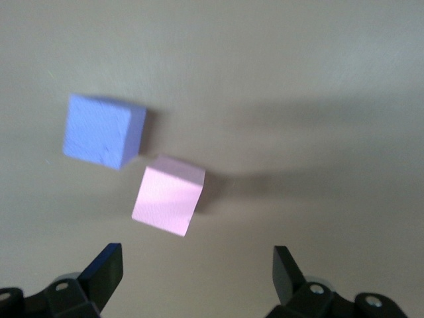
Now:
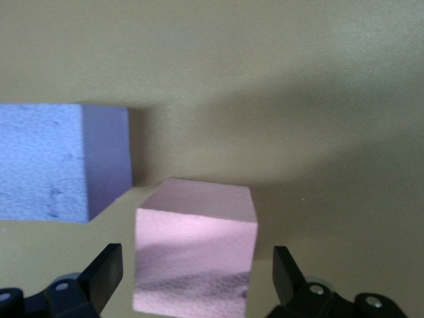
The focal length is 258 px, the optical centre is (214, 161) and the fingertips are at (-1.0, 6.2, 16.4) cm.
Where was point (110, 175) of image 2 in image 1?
[132, 146]
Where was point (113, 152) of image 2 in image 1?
[135, 134]
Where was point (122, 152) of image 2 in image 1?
[138, 134]
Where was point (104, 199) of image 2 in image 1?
[127, 158]
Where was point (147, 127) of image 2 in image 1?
[155, 122]
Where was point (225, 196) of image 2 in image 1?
[191, 171]
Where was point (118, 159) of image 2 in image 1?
[136, 138]
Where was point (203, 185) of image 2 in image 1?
[180, 162]
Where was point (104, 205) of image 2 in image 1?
[126, 161]
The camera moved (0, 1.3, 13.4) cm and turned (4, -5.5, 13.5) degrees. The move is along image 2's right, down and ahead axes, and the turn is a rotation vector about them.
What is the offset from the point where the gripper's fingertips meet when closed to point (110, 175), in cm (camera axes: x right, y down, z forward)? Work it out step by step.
Match in image 1: (132, 146)
Lens distortion: small
With the camera's turn undone = (132, 146) rotated by (-4, 5.5, -13.5) degrees = (159, 180)
Shift in x = 159 − 110 = 49 px
Pixels from centre = 159 − 214 = -55 px
Depth = (focal length × move right − pixels from centre × move ahead) ÷ shift = (258 × 0 − (-55) × 13.4) ÷ 49 = (0 − (-737)) ÷ 49 = 737 ÷ 49 = 15.0 cm
Right of the camera = (x − centre x) × depth ÷ focal length = (110 − 214) × 15.0 ÷ 258 = -6.0 cm
Down from the camera = (y − centre y) × depth ÷ focal length = (175 − 161) × 15.0 ÷ 258 = 0.8 cm
Offset = (right, down, depth) − fingertips = (-6.0, 0.8, 15.0) − (-1.0, 6.2, 16.4) = (-5.0, -5.4, -1.4) cm
Would the fingertips close on that exact spot? no
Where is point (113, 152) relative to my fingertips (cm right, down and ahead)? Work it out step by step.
Match in image 1: (135, 134)
Lens distortion: small
With the camera's turn undone = (135, 134) rotated by (-4, 5.5, -13.5) degrees = (159, 168)
Shift in x = 159 − 113 = 46 px
Pixels from centre = 159 − 214 = -55 px
Depth = (focal length × move right − pixels from centre × move ahead) ÷ shift = (258 × 0 − (-55) × 13.4) ÷ 46 = (0 − (-737)) ÷ 46 = 737 ÷ 46 = 16.0 cm
Right of the camera = (x − centre x) × depth ÷ focal length = (113 − 214) × 16.0 ÷ 258 = -6.3 cm
Down from the camera = (y − centre y) × depth ÷ focal length = (152 − 161) × 16.0 ÷ 258 = -0.6 cm
Offset = (right, down, depth) − fingertips = (-6.3, -0.6, 16.0) − (-1.0, 6.2, 16.4) = (-5.3, -6.8, -0.4) cm
Would the fingertips close on that exact spot? no
